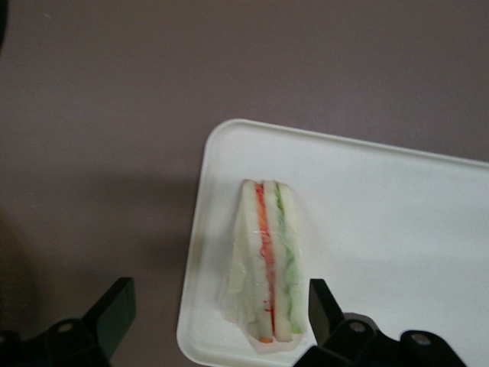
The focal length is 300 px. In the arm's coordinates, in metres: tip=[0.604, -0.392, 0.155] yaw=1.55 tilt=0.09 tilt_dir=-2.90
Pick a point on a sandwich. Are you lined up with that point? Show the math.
Sandwich: at (268, 264)
Spot straight below the gripper: (237, 229)
Offset right in the picture ≈ 0.029 m
Offset up in the picture ≈ -0.019 m
Picture right, in the arm's axes = (cos(yaw), sin(yaw)) = (cos(1.55), sin(1.55)) = (0.021, 1.000)
Picture up, in the arm's axes = (-sin(yaw), cos(yaw)) = (-1.000, 0.021)
Move = offset right × picture right + offset up × picture up = 0.029 × (0.021, 1.000) + (-0.019) × (-1.000, 0.021) = (0.020, 0.029) m
New position = tip + move = (0.604, -0.392) + (0.020, 0.029) = (0.624, -0.363) m
Distance to move = √(0.020² + 0.029²) = 0.035 m
Lined up (within 0.02 m)? 0.035 ≥ 0.02, so no
